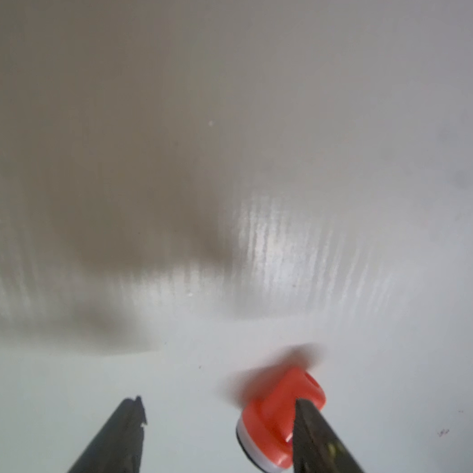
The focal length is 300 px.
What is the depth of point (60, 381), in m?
0.108
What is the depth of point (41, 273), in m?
0.086
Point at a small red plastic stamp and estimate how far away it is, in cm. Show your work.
Pixel: (270, 426)
Opposite edges: (253, 463), (304, 369)
Apparent span = √((304 - 253)² + (463 - 369)²) = 107 px
Actual span ≈ 4.3 cm
Depth = focal length × actual span / apparent span = 300 × 4.3 / 107 = 12.1 cm
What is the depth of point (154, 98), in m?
0.070
